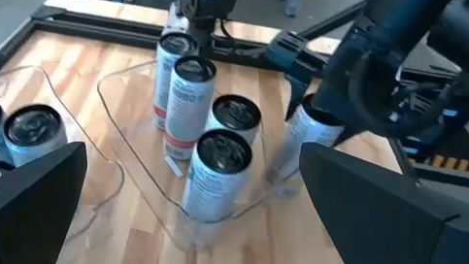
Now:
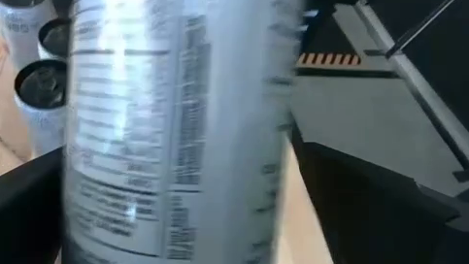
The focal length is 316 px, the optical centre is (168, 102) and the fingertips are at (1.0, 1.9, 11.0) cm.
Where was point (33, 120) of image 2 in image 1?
[206, 180]
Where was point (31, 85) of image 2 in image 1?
[209, 149]
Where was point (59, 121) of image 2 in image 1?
[229, 186]
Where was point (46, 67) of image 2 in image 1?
[221, 135]
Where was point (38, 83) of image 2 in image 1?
[215, 148]
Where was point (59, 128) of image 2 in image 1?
[225, 192]
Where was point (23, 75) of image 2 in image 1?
[202, 139]
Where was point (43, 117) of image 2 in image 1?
[215, 179]
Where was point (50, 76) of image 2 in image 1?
[226, 145]
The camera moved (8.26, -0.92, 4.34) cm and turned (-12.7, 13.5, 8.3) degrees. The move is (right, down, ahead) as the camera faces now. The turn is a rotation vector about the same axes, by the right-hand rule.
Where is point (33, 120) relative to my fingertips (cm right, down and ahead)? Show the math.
Same point in image 1: (206, 180)
Lens distortion: small
Without the rotation = (206, 180) rotated by (12.7, -13.5, -8.3) degrees = (137, 107)
Disparity in x = 137 - 33 = 104 px
Pixels from centre = 137 - 168 = -31 px
Depth = (focal length * move right - pixels from centre * move ahead) / disparity = (316 * 8.26 - (-31) * 4.34) / 104 = (2610.16 - (-134.54)) / 104 = 2744.7 / 104 = 26.4 cm
Right of the camera: about -11.4 cm
Down from the camera: about 1.5 cm
Offset = (right, down, depth) - fingertips = (-11.4, 1.5, 26.4) - (1.0, 1.9, 11.0) = (-12.4, -0.4, 15.4) cm
Between the fingers? no
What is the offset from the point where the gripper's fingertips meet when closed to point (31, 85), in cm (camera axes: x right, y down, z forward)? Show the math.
Same point in image 1: (209, 149)
Lens distortion: small
Without the rotation = (209, 149) rotated by (12.7, -13.5, -8.3) degrees = (135, 78)
Disparity in x = 135 - 31 = 104 px
Pixels from centre = 135 - 168 = -33 px
Depth = (focal length * move right - pixels from centre * move ahead) / disparity = (316 * 8.26 - (-33) * 4.34) / 104 = (2610.16 - (-143.22)) / 104 = 2753.38 / 104 = 26.5 cm
Right of the camera: about -11.6 cm
Down from the camera: about -1.4 cm
Offset = (right, down, depth) - fingertips = (-11.6, -1.4, 26.5) - (1.0, 1.9, 11.0) = (-12.6, -3.3, 15.5) cm
Between the fingers? no
